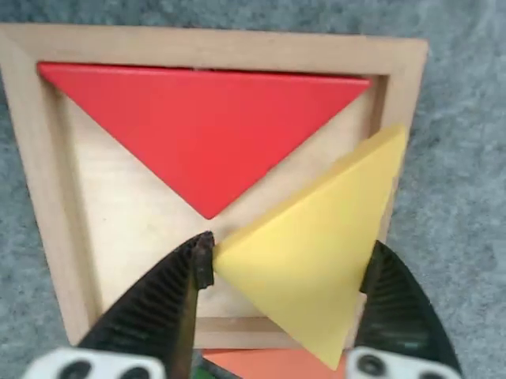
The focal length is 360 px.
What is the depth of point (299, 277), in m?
0.111
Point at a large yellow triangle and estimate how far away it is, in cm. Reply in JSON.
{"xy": [308, 260], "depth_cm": 10.9}
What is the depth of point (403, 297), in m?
0.094
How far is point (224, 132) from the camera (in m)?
0.110
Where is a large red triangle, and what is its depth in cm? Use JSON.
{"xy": [205, 126], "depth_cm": 10.9}
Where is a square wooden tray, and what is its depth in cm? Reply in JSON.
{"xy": [39, 197], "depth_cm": 11.8}
